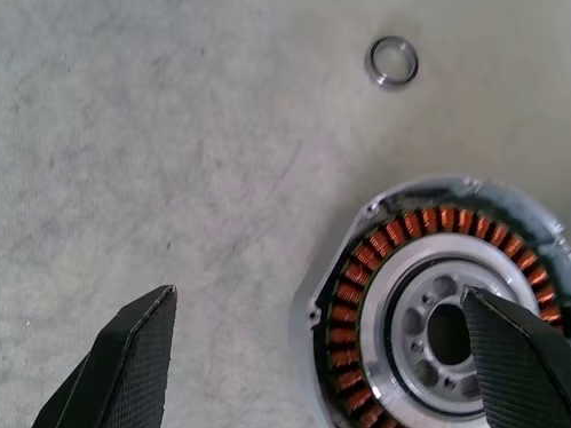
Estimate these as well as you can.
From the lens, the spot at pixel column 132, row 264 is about 0.135 m away.
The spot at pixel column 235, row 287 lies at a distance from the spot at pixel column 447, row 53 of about 0.120 m.
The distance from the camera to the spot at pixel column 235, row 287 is 0.140 m.
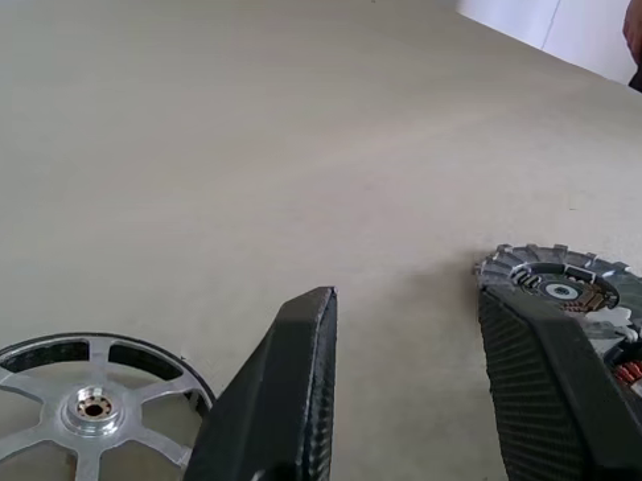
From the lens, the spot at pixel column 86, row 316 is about 0.217 m away.
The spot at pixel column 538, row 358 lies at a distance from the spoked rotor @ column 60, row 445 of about 0.142 m.
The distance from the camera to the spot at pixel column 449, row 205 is 0.325 m.
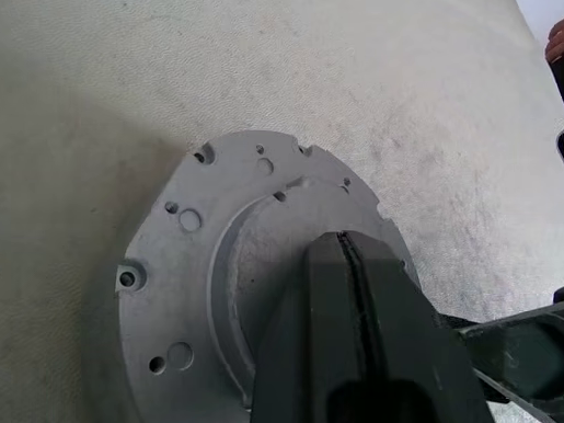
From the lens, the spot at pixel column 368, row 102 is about 0.217 m away.
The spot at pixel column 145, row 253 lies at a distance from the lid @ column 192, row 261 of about 0.010 m.
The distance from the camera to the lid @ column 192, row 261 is 0.091 m.
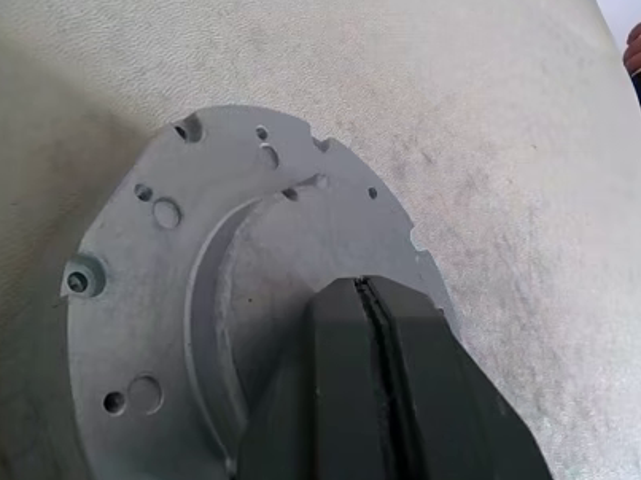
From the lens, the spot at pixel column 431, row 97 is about 0.266 m away.
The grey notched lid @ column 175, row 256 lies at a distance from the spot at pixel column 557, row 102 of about 0.353 m.
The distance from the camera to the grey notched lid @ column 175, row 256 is 0.096 m.
